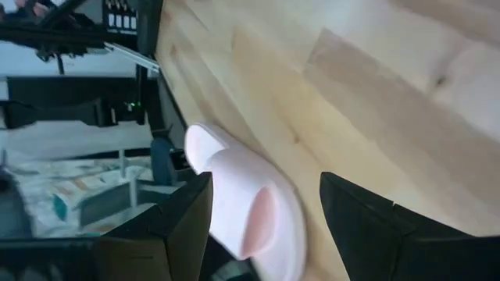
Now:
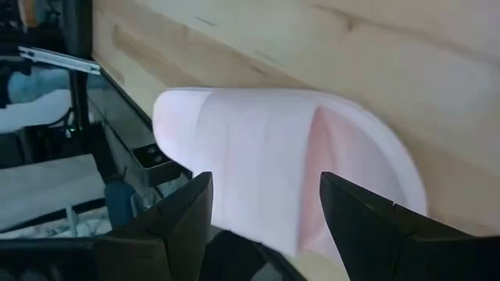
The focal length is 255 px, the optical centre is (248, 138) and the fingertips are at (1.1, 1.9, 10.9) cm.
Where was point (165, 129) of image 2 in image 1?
[191, 150]
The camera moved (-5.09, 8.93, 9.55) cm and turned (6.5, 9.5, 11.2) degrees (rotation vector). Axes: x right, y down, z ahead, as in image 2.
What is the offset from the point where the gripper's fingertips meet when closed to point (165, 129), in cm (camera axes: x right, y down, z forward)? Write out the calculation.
Same point in image 1: (191, 150)
Lens distortion: small
Corrected for the turn = (191, 150) rotated by (-6.5, -9.5, -11.2) degrees = (150, 197)
Parallax in y = 197 − 129 = 68 px
Pixels from centre = 197 − 138 = 59 px
Depth = (focal length × move down − pixels from centre × move ahead) / parallax = (255 × 8.93 − 59 × 9.55) / 68 = (2277.15 − 563.45) / 68 = 1713.7 / 68 = 25.2 cm
Right of the camera = (x − centre x) × depth / focal length = (165 − 248) × 25.2 / 255 = -8.2 cm
Down from the camera = (y − centre y) × depth / focal length = (129 − 138) × 25.2 / 255 = -0.9 cm
Offset = (right, down, depth) − fingertips = (-8.2, -0.9, 25.2) − (1.1, 1.9, 10.9) = (-9.3, -2.8, 14.3) cm
Is that point where the fingertips would close? no
